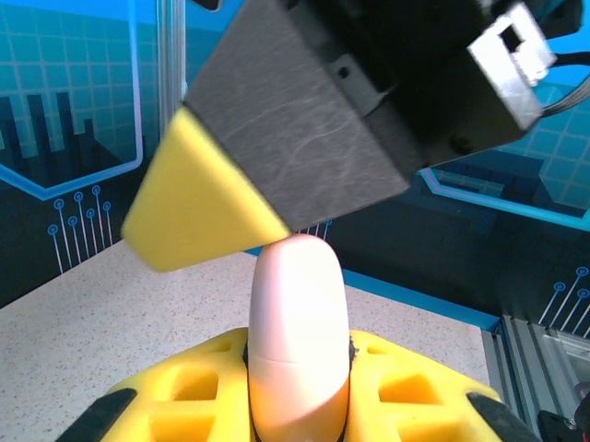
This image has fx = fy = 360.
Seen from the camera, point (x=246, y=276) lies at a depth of 0.677 m.
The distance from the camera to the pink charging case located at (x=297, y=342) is 0.063 m.
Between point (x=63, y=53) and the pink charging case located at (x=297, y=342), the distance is 0.625 m.
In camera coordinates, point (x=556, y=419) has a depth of 0.472 m.
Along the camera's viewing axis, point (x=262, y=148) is 0.074 m out.
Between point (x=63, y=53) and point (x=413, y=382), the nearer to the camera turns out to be point (x=413, y=382).
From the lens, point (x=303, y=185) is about 0.077 m away.
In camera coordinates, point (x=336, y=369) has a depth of 0.063 m.
